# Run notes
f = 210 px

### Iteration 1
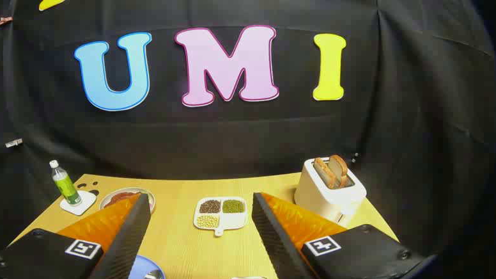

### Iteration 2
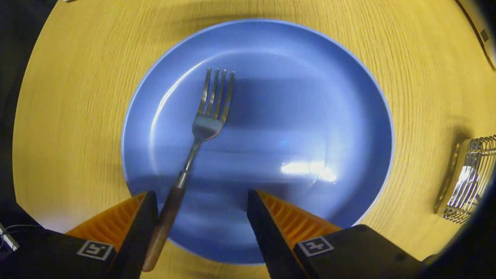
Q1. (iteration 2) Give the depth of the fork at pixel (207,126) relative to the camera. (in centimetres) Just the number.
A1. 16.1

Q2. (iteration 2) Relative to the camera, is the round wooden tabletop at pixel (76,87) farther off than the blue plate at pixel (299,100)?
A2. yes

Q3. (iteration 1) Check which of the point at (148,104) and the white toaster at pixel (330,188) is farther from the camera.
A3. point at (148,104)

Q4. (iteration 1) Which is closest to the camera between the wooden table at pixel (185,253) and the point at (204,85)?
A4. wooden table at pixel (185,253)

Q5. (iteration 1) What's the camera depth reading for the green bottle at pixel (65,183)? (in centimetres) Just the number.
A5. 50.1

